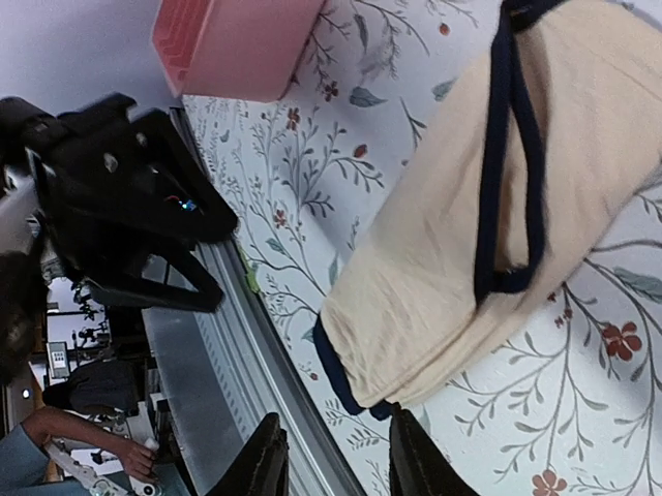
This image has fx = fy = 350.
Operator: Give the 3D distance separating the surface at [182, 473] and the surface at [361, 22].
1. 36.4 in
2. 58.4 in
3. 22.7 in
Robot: 1
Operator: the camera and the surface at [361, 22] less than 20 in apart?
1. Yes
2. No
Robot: 1
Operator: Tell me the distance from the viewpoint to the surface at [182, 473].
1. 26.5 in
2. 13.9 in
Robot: 1
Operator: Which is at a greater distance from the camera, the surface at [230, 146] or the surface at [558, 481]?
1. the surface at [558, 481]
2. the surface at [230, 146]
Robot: 2
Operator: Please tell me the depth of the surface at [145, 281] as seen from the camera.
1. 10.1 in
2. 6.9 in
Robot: 2
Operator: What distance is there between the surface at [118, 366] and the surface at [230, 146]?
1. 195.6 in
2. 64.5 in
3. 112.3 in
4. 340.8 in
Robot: 3
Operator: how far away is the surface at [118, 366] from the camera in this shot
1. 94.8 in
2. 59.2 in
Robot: 1
